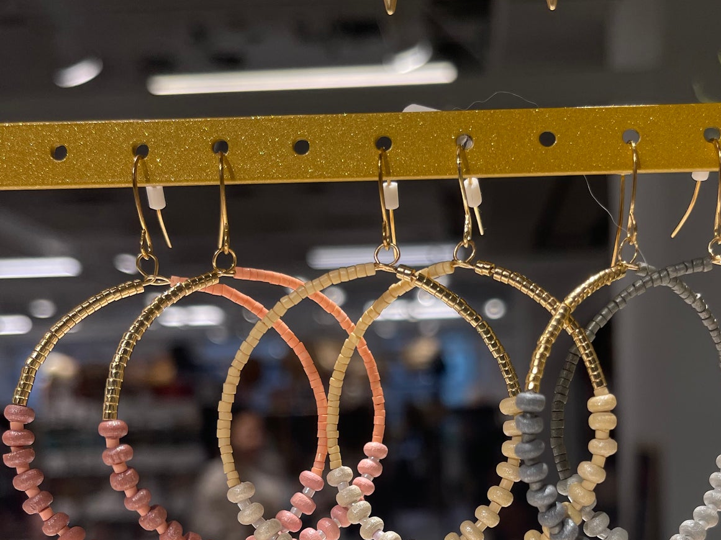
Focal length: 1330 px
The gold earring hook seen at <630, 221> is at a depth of 20.3 centimeters.
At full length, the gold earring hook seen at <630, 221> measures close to 1.9 centimeters.
